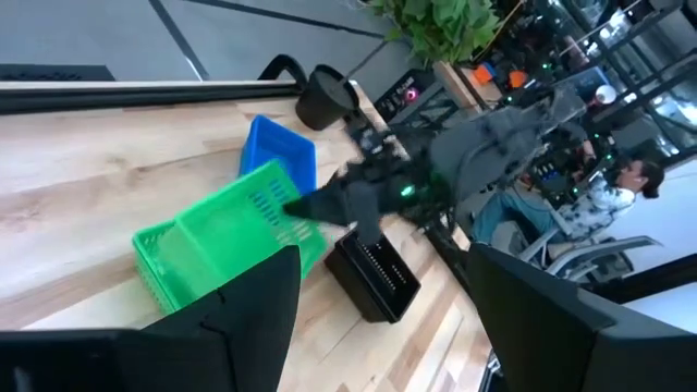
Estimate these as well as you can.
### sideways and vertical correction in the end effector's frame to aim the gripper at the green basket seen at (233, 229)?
left: 14.2 cm and down: 10.9 cm

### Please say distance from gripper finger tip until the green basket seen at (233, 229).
about 31.6 cm

